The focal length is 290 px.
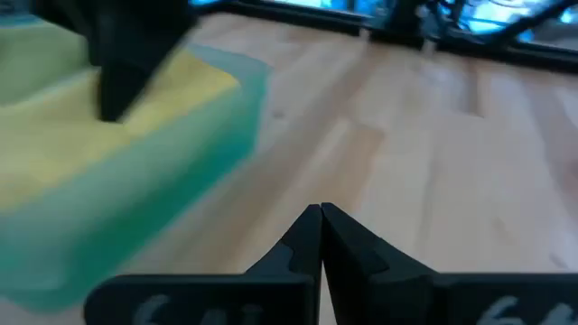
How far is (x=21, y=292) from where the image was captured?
0.429 ft

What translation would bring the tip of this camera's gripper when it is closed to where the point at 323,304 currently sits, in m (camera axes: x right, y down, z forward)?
(0.006, 0.052, 0.039)

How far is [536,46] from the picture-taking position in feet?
1.494

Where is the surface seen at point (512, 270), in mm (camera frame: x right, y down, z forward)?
(129, 61, 169)

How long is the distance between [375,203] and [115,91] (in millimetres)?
173

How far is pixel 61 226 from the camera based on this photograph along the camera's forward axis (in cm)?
12.6

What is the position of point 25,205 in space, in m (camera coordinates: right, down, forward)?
(-0.104, 0.015, 0.113)

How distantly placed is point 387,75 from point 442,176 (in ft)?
0.675

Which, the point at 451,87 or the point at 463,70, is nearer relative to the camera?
the point at 451,87

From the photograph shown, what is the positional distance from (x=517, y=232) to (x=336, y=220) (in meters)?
0.172

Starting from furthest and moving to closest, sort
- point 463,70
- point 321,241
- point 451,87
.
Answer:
point 463,70
point 451,87
point 321,241

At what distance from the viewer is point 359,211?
19.8cm

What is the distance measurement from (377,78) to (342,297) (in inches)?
13.83

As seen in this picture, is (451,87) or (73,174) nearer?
(73,174)

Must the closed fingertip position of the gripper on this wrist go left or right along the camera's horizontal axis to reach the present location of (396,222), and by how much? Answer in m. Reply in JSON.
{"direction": "right", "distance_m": 0.059}

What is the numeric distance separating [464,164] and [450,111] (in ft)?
0.325

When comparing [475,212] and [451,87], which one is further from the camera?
[451,87]

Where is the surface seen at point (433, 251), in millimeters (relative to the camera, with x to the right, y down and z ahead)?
(86, 52, 176)

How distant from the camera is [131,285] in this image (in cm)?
3.5

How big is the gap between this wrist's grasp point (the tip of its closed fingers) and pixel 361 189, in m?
0.114

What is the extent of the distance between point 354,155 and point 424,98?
157mm

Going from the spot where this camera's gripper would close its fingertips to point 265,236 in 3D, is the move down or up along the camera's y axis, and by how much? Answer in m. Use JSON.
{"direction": "down", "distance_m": 0.024}

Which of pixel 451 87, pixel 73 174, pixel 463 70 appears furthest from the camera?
pixel 463 70

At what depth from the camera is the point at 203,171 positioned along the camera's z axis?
0.645ft

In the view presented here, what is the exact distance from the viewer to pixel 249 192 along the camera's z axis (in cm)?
20.6

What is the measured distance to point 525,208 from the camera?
209 mm

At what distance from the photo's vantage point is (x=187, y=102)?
0.562ft
